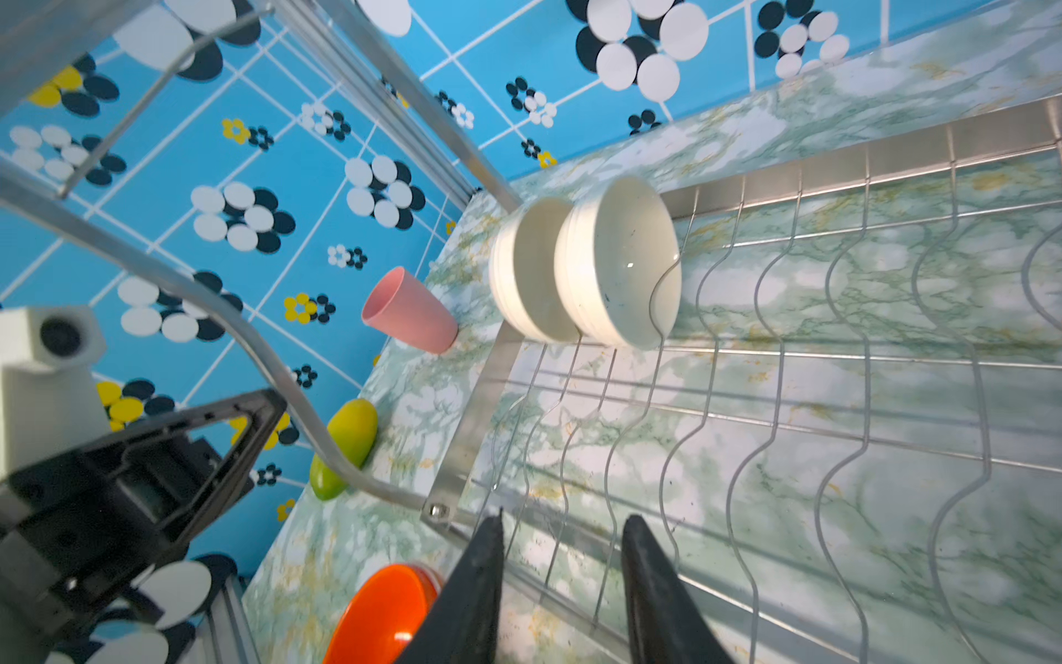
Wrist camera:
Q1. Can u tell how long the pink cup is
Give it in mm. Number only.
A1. 126

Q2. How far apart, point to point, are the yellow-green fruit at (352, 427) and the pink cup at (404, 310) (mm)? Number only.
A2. 163

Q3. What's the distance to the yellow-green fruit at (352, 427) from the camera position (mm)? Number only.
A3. 482

